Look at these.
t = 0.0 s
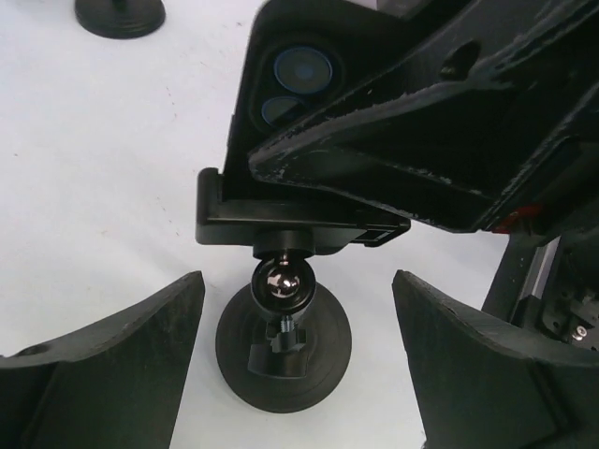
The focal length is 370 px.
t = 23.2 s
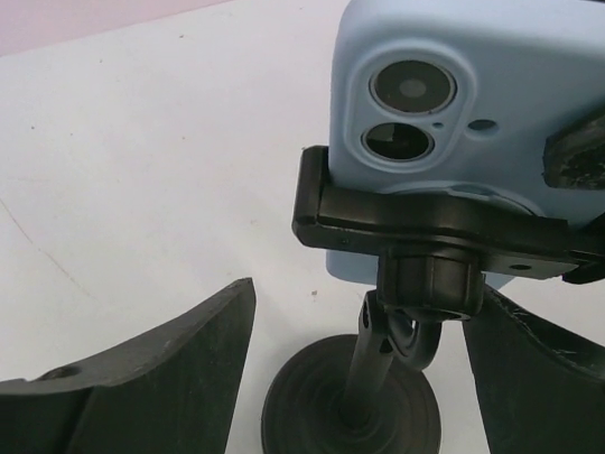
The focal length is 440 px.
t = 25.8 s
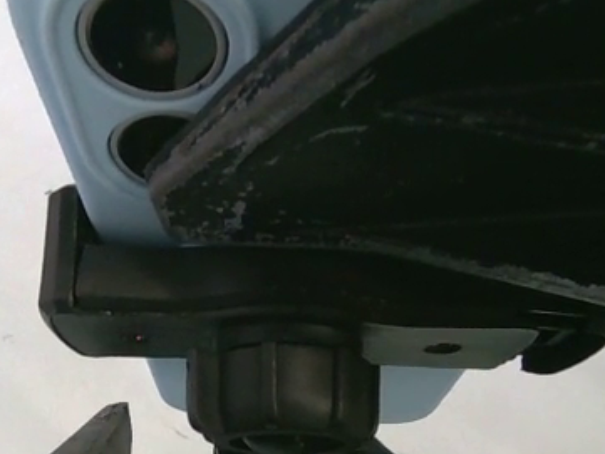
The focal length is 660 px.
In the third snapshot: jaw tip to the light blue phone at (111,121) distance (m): 0.079
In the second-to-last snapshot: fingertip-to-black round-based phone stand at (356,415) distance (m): 0.144
